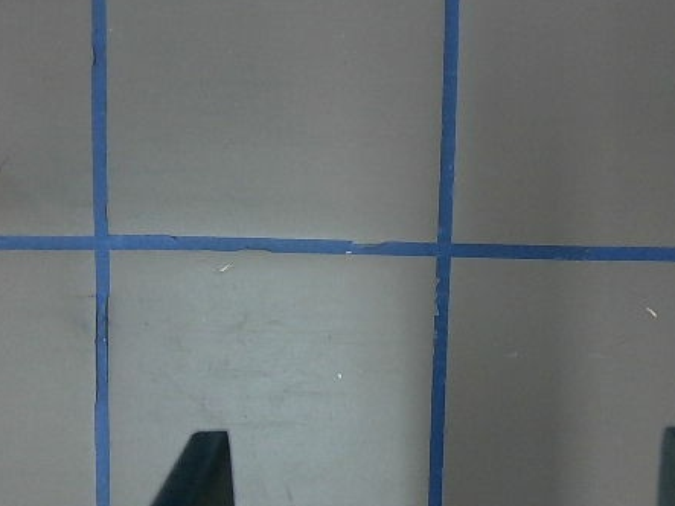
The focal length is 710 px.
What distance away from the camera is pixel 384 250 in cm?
49.7

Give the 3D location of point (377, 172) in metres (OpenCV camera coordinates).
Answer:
(0.028, -0.055, 0.494)

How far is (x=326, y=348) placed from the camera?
19.89 inches

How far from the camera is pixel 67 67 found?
50.7cm

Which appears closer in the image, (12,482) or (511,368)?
(511,368)

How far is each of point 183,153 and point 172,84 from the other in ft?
0.15

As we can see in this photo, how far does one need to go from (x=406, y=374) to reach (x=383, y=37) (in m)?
0.23

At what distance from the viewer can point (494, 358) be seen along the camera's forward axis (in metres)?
0.49

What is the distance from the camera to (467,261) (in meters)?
0.49

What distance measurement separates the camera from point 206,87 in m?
0.50

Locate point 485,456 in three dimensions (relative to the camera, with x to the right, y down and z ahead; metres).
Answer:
(0.106, 0.146, 0.501)

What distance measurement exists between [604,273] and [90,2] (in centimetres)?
39.8

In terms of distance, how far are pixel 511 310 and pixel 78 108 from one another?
0.33m

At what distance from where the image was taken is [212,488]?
0.430 ft

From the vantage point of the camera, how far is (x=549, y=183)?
0.48 meters

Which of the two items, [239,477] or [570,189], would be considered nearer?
[570,189]

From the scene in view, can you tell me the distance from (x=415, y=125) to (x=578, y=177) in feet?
0.39

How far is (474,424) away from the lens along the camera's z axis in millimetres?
500

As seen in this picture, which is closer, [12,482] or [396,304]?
[396,304]

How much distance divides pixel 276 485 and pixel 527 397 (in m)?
0.19

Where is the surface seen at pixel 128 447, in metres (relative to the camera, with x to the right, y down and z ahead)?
(-0.150, 0.140, 0.522)
